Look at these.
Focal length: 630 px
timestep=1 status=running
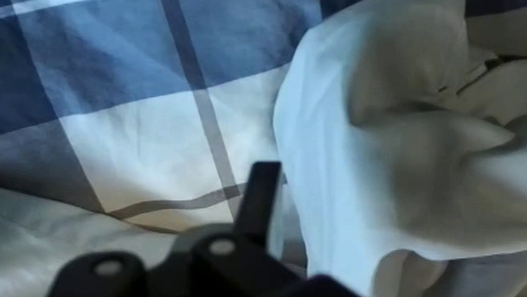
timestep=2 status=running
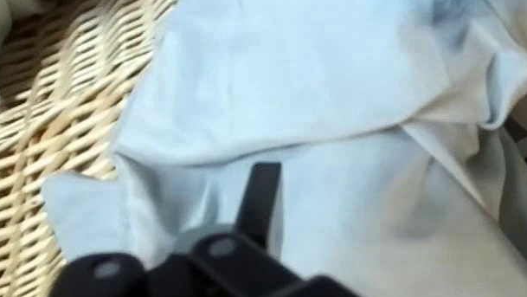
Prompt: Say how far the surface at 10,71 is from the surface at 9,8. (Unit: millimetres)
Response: 55mm

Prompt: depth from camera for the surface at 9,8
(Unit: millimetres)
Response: 515mm

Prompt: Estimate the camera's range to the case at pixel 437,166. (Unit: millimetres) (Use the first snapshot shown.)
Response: 306mm

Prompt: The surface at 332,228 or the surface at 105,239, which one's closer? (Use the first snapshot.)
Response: the surface at 332,228

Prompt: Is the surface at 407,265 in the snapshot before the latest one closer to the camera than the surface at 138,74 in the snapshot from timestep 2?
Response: yep

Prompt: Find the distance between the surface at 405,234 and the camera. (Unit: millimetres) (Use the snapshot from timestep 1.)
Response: 276mm

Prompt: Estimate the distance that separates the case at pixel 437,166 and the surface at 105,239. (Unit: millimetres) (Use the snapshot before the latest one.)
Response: 199mm

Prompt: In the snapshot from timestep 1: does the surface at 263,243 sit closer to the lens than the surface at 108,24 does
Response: yep

